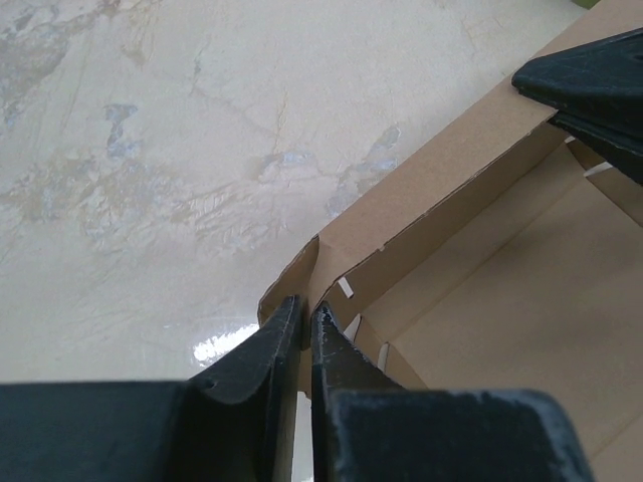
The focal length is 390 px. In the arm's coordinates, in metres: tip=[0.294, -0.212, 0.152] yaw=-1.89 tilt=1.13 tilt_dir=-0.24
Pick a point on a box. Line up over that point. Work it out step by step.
Box: at (485, 268)
Spot straight below the gripper: (345, 330)
Gap right in the picture ≈ 0.098 m
Gap up in the picture ≈ 0.040 m
Picture right, in the arm's axes = (cos(yaw), sin(yaw)) = (cos(-1.89), sin(-1.89)) = (-0.314, -0.949)
Picture up, in the arm's axes = (-sin(yaw), cos(yaw)) = (0.949, -0.314)
Move = gap right · picture right + gap up · picture up = 0.098 · (-0.314, -0.949) + 0.040 · (0.949, -0.314) = (0.007, -0.106) m
Target = tip + move = (0.294, -0.212) + (0.007, -0.106) = (0.301, -0.318) m
Length of the move = √(0.007² + (-0.106)²) = 0.106 m
Already lined up (within 0.02 m)? 0.106 ≥ 0.02, so no
